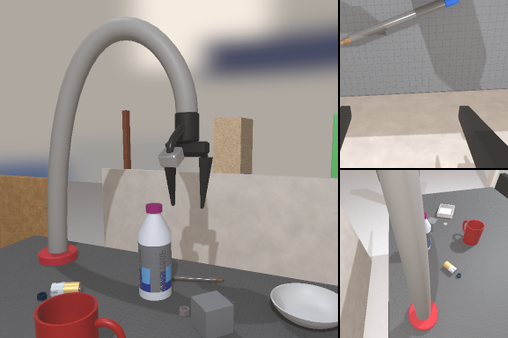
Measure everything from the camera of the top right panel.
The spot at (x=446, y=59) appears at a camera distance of 25.4cm.
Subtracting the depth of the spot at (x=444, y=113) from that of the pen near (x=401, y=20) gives -63.1cm.
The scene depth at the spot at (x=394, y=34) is 23.5cm.
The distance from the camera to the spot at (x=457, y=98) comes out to 96.5cm.
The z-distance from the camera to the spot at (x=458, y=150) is 65.3cm.
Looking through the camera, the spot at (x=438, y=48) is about 24.7cm away.
